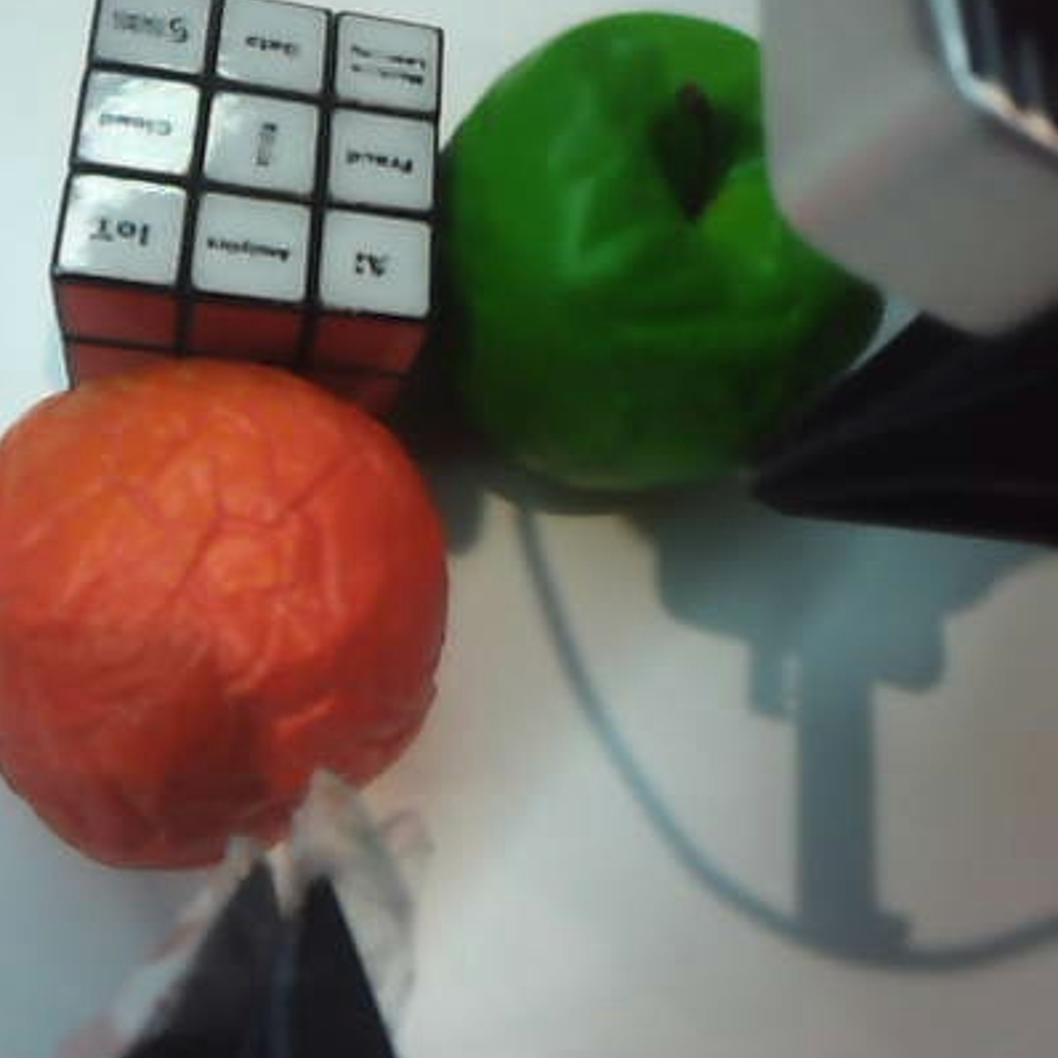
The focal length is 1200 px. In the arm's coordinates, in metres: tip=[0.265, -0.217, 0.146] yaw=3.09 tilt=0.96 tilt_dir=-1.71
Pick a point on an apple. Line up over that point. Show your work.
Apple: pixel (647, 315)
Spot straight below the gripper: (245, 970)
Gap right in the picture: about 0.051 m
Gap up in the picture: about 0.090 m
Picture right, in the arm's axes = (cos(yaw), sin(yaw)) = (cos(3.09), sin(3.09)) = (-0.999, 0.052)
Picture up, in the arm's axes = (-sin(yaw), cos(yaw)) = (-0.052, -0.999)
Move = gap right * picture right + gap up * picture up = 0.051 * (-0.999, 0.052) + 0.090 * (-0.052, -0.999) = (-0.056, -0.087) m
Goal = tip + move = (0.265, -0.217) + (-0.056, -0.087) = (0.209, -0.304) m
Distance to move = sqrt((-0.056)^2 + (-0.087)^2) = 0.103 m
Lined up to begin with (within 0.02 m)? 0.103 >= 0.02, so no
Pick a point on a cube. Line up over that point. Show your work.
Cube: pixel (251, 187)
Spot straight below the gripper: (245, 970)
Gap right in the picture: about -0.009 m
Gap up in the picture: about 0.107 m
Picture right, in the arm's axes = (cos(yaw), sin(yaw)) = (cos(3.09), sin(3.09)) = (-0.999, 0.052)
Picture up, in the arm's axes = (-sin(yaw), cos(yaw)) = (-0.052, -0.999)
Move = gap right * picture right + gap up * picture up = -0.009 * (-0.999, 0.052) + 0.107 * (-0.052, -0.999) = (0.003, -0.107) m
Goal = tip + move = (0.265, -0.217) + (0.003, -0.107) = (0.268, -0.324) m
Distance to move = sqrt(0.003^2 + (-0.107)^2) = 0.107 m
Lined up to begin with (within 0.02 m)? 0.107 >= 0.02, so no
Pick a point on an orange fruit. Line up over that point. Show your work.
Orange fruit: pixel (198, 567)
Spot straight below the gripper: (245, 970)
Gap right in the picture: about -0.010 m
Gap up in the picture: about 0.043 m
Picture right, in the arm's axes = (cos(yaw), sin(yaw)) = (cos(3.09), sin(3.09)) = (-0.999, 0.052)
Picture up, in the arm's axes = (-sin(yaw), cos(yaw)) = (-0.052, -0.999)
Move = gap right * picture right + gap up * picture up = -0.010 * (-0.999, 0.052) + 0.043 * (-0.052, -0.999) = (0.008, -0.043) m
Goal = tip + move = (0.265, -0.217) + (0.008, -0.043) = (0.273, -0.260) m
Distance to move = sqrt(0.008^2 + (-0.043)^2) = 0.044 m
Lined up to begin with (within 0.02 m)? 0.044 >= 0.02, so no
